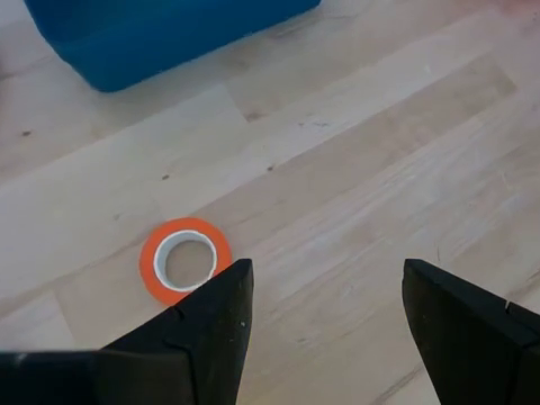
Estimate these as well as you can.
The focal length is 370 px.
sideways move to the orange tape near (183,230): left 8.6 centimeters
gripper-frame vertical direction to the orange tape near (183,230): down
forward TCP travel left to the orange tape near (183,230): 13.7 centimeters
